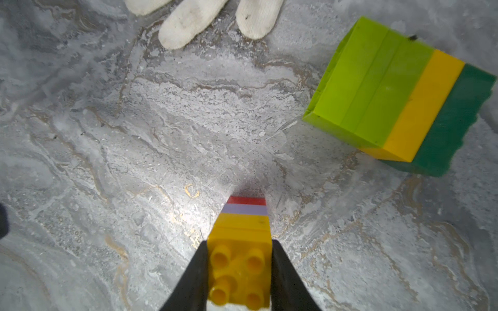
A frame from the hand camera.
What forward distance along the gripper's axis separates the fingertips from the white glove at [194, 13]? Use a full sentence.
Moving straight along its axis, the tool tip reaches the level of the white glove at [194, 13] after 4.4 inches.
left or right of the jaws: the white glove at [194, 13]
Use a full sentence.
To center on the white glove at [194, 13], the arm must translate left.
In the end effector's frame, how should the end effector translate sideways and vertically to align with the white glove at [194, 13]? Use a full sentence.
In the gripper frame, pointing the fingers straight at the white glove at [194, 13] calls for a shift of 1.6 inches left and 4.7 inches up.
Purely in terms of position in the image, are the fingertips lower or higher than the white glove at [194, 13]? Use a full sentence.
The fingertips are lower in the image.
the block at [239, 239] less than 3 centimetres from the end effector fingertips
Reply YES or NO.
YES
